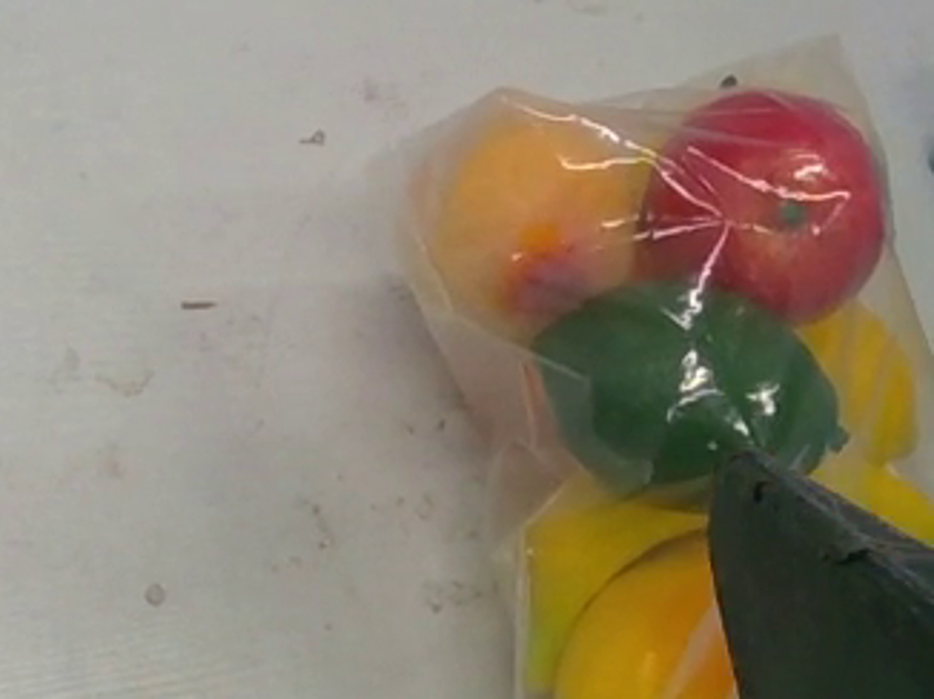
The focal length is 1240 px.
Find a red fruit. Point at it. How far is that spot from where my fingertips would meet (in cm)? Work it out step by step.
Where the fingertips would meet: at (339, 466), depth ≈ 14.9 cm
Red fruit: at (766, 207), depth ≈ 36.6 cm
Ahead = object depth − fingertip depth = 36.6 − 14.9 = 21.7 cm
Right of the fingertips ≈ 11.8 cm
Down from the fingertips ≈ -5.1 cm
Straight-line distance = √(ahead² + right² + down²) = √(21.7² + 11.8² + (-5.1)²) = 25.2 cm
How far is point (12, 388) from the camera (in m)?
0.433
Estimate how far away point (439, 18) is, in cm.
55.5
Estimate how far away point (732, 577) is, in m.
0.139
